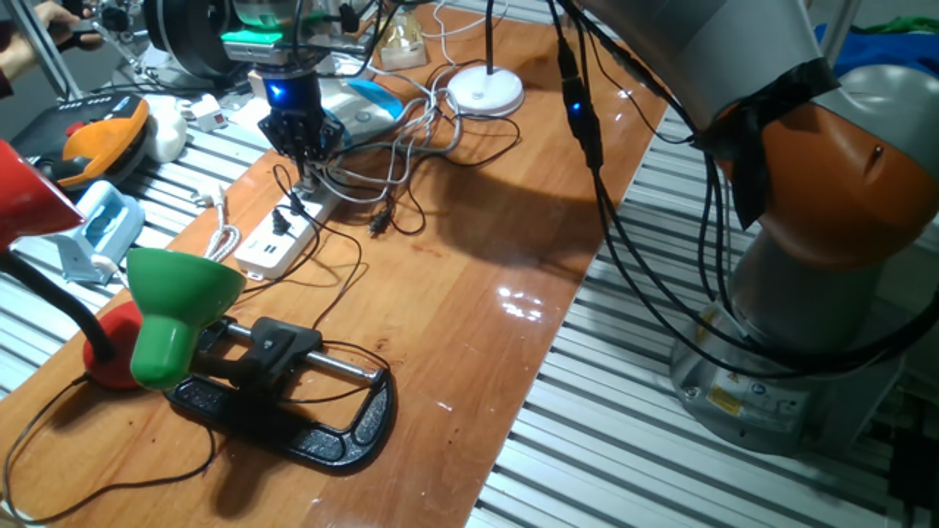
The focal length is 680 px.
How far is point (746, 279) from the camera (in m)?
0.693
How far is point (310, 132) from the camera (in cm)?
97.4
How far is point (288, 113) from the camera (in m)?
0.968
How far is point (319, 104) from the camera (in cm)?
95.6
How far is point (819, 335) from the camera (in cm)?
65.5
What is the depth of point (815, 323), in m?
0.654
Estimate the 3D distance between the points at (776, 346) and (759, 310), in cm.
4.0
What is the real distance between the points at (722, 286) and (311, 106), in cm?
59.2
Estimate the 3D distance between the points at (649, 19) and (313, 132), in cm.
56.1
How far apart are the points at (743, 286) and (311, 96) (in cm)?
61.3
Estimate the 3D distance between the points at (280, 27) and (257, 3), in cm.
4.7
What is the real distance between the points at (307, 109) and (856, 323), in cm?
72.6
